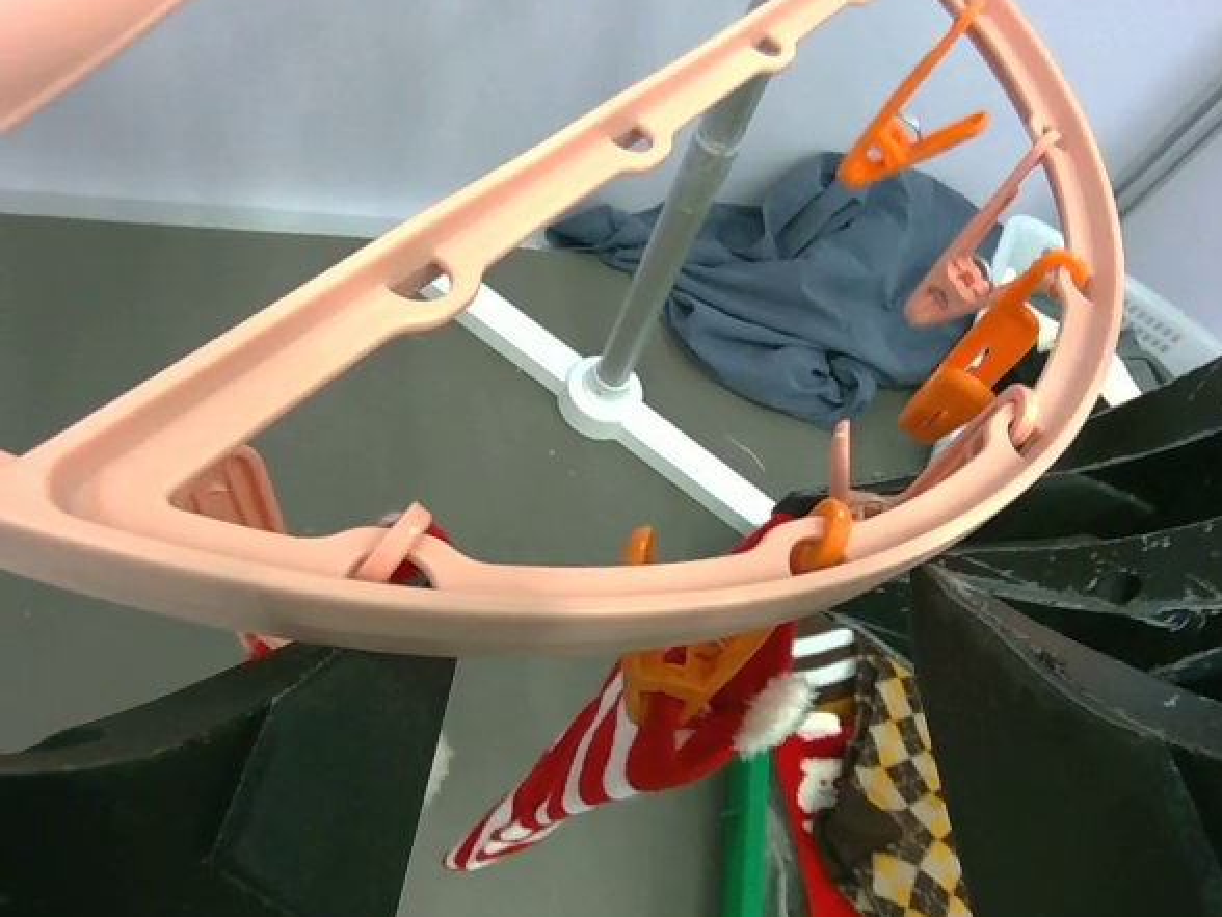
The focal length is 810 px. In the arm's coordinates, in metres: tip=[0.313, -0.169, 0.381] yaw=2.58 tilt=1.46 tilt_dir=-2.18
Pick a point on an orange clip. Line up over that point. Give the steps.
Orange clip: pixel (894, 148)
Where the gripper would land: (443, 863)
Error right in the picture ≈ 0.081 m
Error up in the picture ≈ 0.182 m
Picture right, in the arm's axes = (cos(yaw), sin(yaw)) = (cos(2.58), sin(2.58)) = (-0.846, 0.533)
Picture up, in the arm's axes = (-sin(yaw), cos(yaw)) = (-0.533, -0.846)
Move = error right * picture right + error up * picture up = 0.081 * (-0.846, 0.533) + 0.182 * (-0.533, -0.846) = (-0.166, -0.111) m
New position = tip + move = (0.313, -0.169) + (-0.166, -0.111) = (0.147, -0.280) m
Distance to move = sqrt((-0.166)^2 + (-0.111)^2) = 0.200 m
Lined up already (within 0.02 m)? 0.200 >= 0.02, so no
